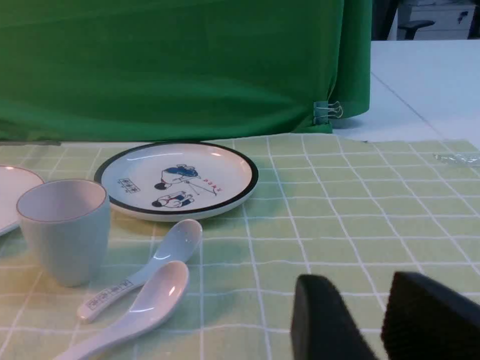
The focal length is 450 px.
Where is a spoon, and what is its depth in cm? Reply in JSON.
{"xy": [183, 238], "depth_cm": 41.8}
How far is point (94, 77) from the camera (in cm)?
64.8
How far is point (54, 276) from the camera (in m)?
0.38
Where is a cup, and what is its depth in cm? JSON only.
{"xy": [63, 206], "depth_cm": 40.4}
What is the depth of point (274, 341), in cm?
32.8
